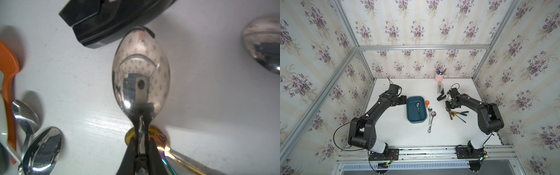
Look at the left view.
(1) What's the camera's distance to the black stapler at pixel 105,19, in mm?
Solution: 87
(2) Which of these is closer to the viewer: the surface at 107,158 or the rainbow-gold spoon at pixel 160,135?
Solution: rainbow-gold spoon at pixel 160,135
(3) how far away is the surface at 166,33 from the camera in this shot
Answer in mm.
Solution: 100
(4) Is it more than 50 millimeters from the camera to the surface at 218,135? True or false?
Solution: true
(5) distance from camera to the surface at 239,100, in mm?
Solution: 103
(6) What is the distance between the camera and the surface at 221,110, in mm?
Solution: 107
